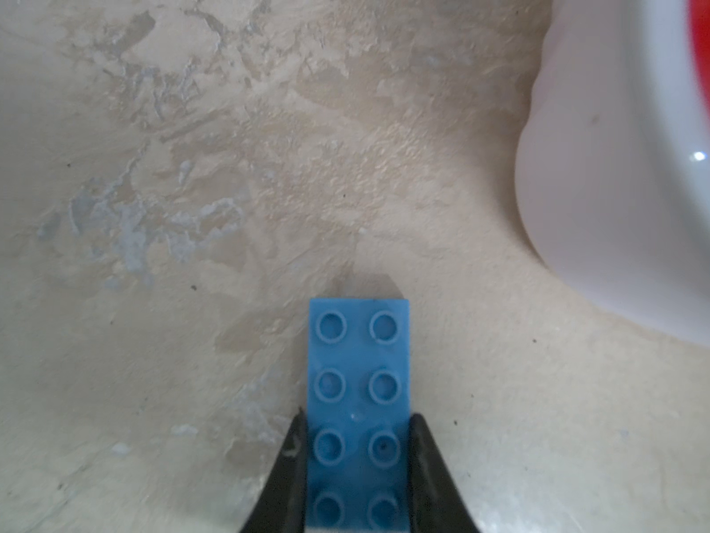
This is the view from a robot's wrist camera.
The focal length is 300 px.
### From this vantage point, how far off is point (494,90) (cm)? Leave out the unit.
10.6

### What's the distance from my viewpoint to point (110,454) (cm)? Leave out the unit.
10.4

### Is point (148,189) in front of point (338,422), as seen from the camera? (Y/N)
N

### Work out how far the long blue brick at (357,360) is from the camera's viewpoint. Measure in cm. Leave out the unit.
9.1

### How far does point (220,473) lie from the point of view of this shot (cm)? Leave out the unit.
10.2

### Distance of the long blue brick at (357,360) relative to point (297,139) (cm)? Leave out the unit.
7.6

